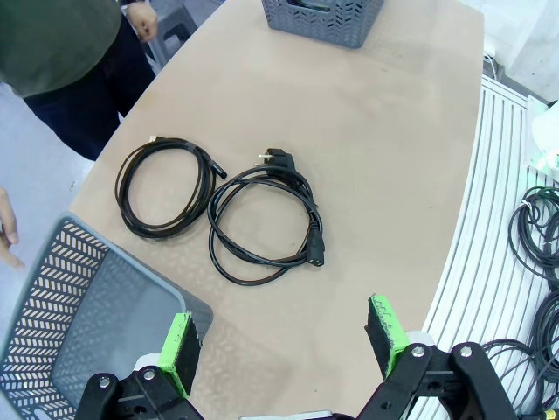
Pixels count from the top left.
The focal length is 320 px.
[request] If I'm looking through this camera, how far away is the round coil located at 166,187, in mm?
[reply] Its depth is about 463 millimetres.
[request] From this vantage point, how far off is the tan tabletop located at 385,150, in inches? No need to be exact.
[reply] It's roughly 19 inches from the lens.
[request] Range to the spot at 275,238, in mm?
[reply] Approximately 432 millimetres.
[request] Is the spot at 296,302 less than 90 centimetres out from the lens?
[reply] Yes.
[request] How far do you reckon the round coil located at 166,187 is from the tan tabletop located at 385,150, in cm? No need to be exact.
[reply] About 35 centimetres apart.
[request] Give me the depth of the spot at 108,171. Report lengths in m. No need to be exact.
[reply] The depth is 0.48 metres.
